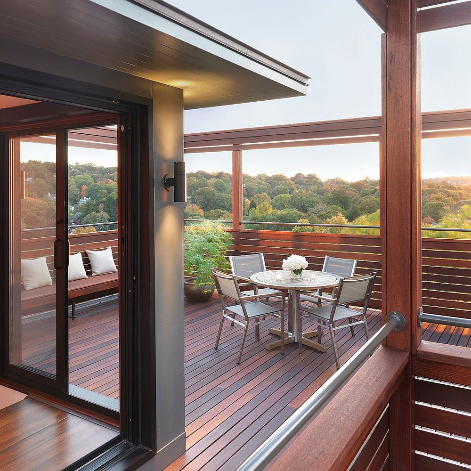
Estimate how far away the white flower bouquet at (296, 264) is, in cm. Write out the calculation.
Edge pixels: (281, 266), (307, 266)
Physical size ≈ 29.5 cm
Apparent size = 307 − 281 = 26 px
Focal length ≈ 430 px
Distance from the camera = focal length × physical size ÷ apparent size = 430 × 29.5 ÷ 26 = 487.9 cm
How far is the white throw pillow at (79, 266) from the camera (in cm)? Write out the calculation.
Edge pixels: (78, 252), (78, 279)
Physical size ≈ 32.7 cm
Apparent size = 279 − 252 = 27 px
Distance from the camera = focal length × physical size ÷ apparent size = 430 × 32.7 ÷ 27 = 520.8 cm
